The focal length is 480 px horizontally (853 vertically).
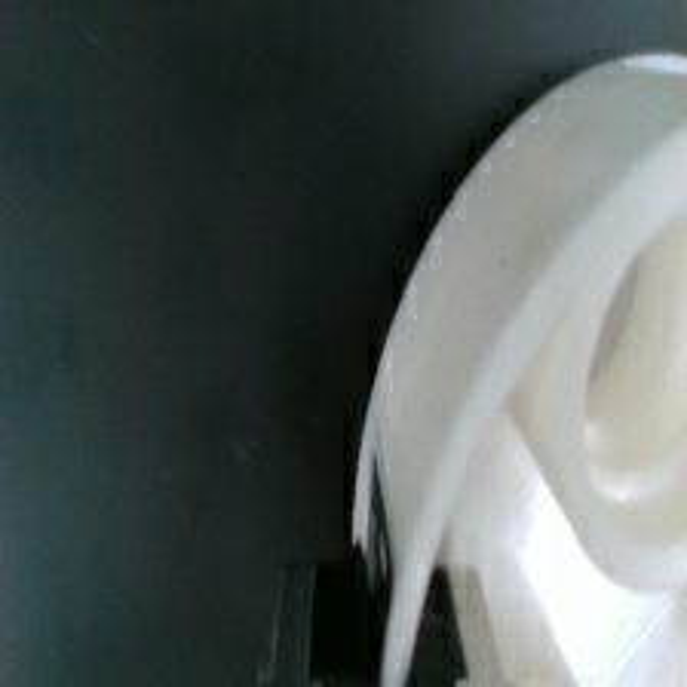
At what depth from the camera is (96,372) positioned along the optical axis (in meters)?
0.096

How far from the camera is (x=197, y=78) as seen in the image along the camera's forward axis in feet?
0.287

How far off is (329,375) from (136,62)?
48 millimetres

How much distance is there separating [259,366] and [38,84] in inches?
1.92

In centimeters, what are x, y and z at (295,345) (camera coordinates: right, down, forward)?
(-1.0, 0.1, 9.6)

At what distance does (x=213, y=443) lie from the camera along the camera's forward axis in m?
0.099

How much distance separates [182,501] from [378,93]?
0.061m

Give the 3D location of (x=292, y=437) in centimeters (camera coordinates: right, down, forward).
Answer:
(-1.1, 1.1, 9.9)

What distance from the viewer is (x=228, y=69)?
0.087 metres

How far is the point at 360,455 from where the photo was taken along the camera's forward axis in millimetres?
100

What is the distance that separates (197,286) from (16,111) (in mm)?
36

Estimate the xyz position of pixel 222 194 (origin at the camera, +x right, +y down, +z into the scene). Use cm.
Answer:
(-2.4, -1.5, 9.1)

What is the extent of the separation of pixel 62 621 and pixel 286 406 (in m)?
0.057

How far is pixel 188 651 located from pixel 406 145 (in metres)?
0.076

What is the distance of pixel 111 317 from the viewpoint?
0.310ft

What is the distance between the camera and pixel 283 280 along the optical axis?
0.094 m

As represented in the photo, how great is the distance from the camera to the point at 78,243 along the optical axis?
0.302ft

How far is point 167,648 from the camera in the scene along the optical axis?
0.348 ft
